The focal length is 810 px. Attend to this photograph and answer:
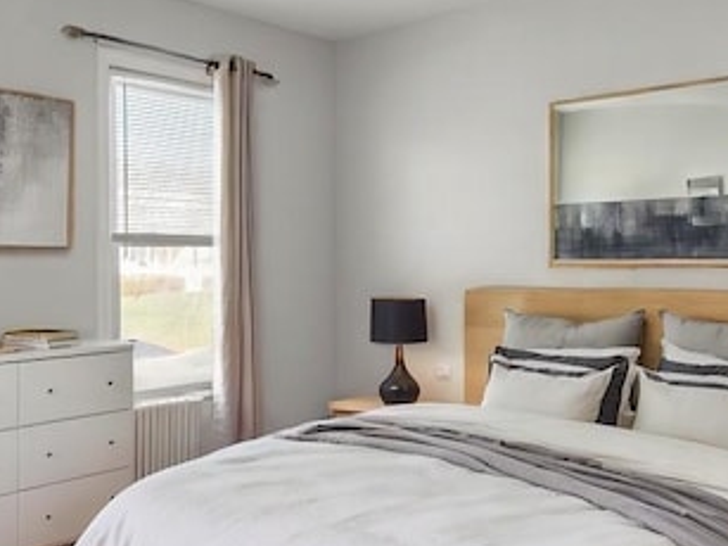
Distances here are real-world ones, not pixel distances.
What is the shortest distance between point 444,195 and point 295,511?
2673mm

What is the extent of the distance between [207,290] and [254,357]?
1.49 ft

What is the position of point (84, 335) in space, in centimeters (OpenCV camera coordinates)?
(-134, 30, 384)

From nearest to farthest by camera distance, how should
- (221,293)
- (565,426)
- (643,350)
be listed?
(565,426), (643,350), (221,293)

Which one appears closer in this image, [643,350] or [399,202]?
[643,350]

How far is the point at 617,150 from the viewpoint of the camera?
12.6 feet

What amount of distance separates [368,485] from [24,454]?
155cm

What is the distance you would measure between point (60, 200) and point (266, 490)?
2039mm

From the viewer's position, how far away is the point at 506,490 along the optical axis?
230 cm

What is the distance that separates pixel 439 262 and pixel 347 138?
1041 mm

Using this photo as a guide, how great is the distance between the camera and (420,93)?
4616mm

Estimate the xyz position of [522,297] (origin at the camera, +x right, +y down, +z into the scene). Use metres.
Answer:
(0.79, 0.12, 4.09)

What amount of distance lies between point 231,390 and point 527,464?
2190mm

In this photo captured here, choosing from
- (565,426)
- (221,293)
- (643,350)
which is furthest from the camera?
(221,293)

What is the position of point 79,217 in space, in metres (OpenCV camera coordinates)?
(-1.36, -0.27, 3.80)

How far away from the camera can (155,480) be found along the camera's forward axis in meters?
2.47

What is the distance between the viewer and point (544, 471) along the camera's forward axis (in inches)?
96.0

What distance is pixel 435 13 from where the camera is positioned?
4.48 metres

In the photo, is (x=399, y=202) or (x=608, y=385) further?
(x=399, y=202)

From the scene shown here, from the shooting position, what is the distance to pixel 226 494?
229 centimetres

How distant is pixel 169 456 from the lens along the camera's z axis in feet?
13.6

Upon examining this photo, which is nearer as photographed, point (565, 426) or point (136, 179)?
point (565, 426)

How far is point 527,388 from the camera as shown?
3340 millimetres
